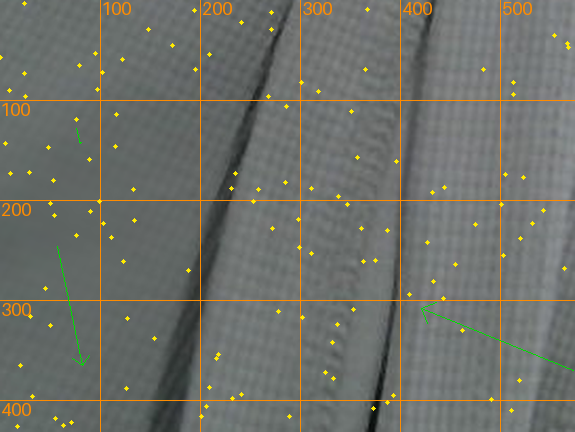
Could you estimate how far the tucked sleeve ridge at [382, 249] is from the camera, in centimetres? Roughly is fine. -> 16 cm.
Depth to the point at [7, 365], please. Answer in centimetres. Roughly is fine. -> 15 cm.
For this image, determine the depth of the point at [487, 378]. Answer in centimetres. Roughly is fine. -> 15 cm.
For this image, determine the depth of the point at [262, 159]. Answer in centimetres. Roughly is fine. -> 16 cm.
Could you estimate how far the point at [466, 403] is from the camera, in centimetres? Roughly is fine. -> 15 cm.
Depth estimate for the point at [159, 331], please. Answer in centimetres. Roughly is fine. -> 15 cm.
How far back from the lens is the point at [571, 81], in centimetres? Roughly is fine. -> 16 cm.
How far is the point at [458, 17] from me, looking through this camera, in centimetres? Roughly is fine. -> 16 cm.
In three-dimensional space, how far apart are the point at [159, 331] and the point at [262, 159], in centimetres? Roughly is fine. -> 3 cm.
